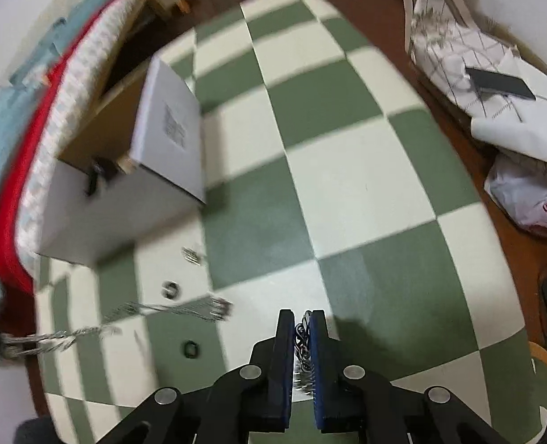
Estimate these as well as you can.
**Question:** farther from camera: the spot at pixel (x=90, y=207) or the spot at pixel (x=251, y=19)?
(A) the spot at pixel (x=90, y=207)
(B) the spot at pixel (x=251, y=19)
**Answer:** B

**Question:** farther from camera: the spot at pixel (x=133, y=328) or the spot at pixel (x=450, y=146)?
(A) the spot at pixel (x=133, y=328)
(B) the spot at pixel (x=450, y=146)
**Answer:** A

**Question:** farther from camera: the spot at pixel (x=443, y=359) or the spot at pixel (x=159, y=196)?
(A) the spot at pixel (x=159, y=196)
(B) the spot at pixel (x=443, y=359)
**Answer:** A

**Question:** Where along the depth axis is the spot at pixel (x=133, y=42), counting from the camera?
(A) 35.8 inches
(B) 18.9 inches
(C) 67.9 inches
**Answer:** C

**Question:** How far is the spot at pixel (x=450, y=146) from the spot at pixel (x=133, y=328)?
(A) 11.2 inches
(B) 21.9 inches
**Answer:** A

